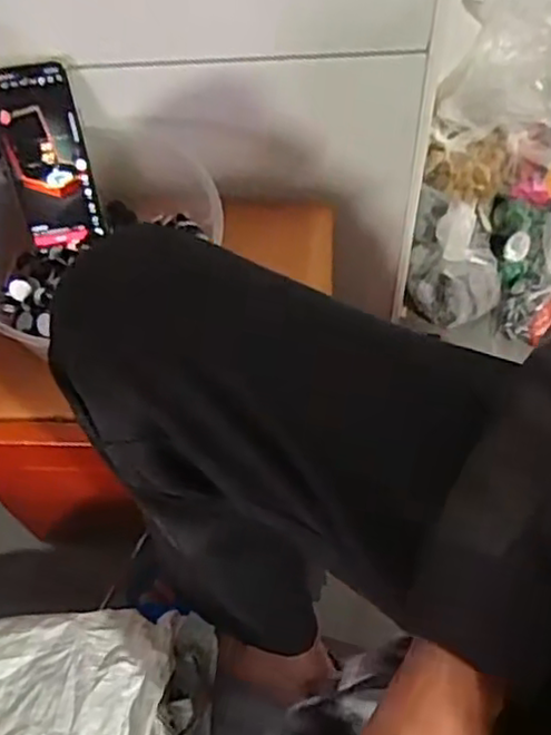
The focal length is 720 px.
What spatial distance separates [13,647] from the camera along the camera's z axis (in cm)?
62.3

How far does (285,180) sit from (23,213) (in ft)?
0.859

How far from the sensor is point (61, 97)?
0.708 m

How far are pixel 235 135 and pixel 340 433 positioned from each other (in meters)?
0.456

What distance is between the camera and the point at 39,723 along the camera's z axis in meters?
0.555

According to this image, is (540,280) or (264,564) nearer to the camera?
(264,564)

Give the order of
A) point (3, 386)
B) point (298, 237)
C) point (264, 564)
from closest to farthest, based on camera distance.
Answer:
1. point (264, 564)
2. point (3, 386)
3. point (298, 237)

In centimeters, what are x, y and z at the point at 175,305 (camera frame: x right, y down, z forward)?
(-5.4, -2.9, 41.5)

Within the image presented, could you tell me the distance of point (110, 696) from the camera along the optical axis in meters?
0.574

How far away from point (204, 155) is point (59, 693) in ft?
1.735

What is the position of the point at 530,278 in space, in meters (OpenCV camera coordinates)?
(0.346, -0.108, 1.022)

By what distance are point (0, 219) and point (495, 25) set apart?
0.635 metres

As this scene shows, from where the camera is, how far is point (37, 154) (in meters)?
0.723

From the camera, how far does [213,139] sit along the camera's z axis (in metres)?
0.771

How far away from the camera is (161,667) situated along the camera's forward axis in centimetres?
60.0

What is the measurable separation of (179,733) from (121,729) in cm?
10.2

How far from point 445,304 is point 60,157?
506 millimetres

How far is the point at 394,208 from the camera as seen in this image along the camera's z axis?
2.735ft

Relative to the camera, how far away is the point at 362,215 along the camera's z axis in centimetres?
85.1

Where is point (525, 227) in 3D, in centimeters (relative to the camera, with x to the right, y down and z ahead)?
(33.8, -17.4, 103.1)

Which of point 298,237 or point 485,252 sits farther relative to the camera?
point 485,252

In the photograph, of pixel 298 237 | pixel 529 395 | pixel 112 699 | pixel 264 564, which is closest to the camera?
pixel 529 395

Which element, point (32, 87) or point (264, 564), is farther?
point (32, 87)
